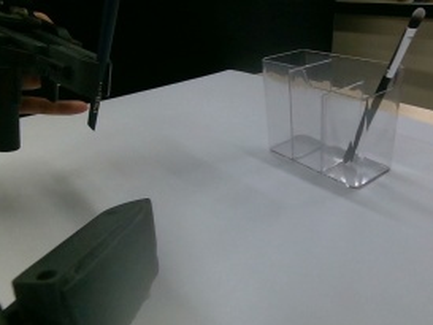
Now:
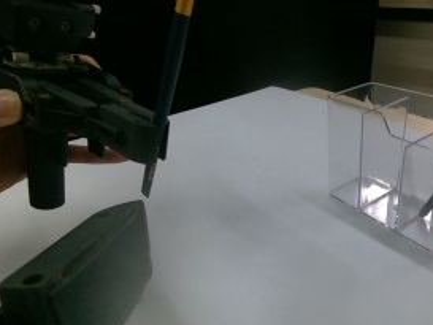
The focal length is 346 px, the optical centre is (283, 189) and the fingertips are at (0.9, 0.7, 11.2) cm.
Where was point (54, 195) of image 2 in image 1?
[10, 138]
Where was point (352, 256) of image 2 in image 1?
[284, 193]
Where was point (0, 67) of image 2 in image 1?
out of view
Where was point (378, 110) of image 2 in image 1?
[301, 67]
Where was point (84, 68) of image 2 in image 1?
[37, 21]
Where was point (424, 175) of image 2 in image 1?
[344, 126]
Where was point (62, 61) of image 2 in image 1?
[16, 12]
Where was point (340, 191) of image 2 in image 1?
[279, 147]
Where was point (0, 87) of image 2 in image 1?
out of view
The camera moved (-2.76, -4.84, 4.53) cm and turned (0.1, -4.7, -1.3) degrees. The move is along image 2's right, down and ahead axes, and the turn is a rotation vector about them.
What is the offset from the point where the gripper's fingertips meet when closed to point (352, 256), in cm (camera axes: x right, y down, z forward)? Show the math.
In image 1: (284, 193)
Lens distortion: small
Corrected for the turn = (284, 193) rotated by (-0.1, 4.7, 1.3) degrees = (312, 194)
Shift in y = 194 − 256 = -62 px
Pixels from centre = 194 − 189 = 5 px
Depth = (focal length × move down − pixels from centre × move ahead) / shift = (346 × (-4.84) − 5 × 4.53) / (-62) = (-1674.64 − 22.65) / (-62) = -1697.29 / (-62) = 27.4 cm
Right of the camera = (x − centre x) × depth / focal length = (352 − 283) × 27.4 / 346 = 5.5 cm
Down from the camera = (y − centre y) × depth / focal length = (256 − 189) × 27.4 / 346 = 5.3 cm
Offset = (right, down, depth) − fingertips = (5.5, 5.3, 27.4) − (0.9, 0.7, 11.2) = (4.6, 4.6, 16.2) cm
Between the fingers? no
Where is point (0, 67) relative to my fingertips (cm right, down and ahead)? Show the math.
In image 1: out of view, so can't triangulate
Estimated depth ≈ 20.1 cm
Right of the camera ≈ -16.6 cm
Down from the camera ≈ -7.2 cm
Offset = (right, down, depth) − fingertips = (-16.6, -7.2, 20.1) − (0.9, 0.7, 11.2) = (-17.5, -7.9, 8.9) cm
Between the fingers? no
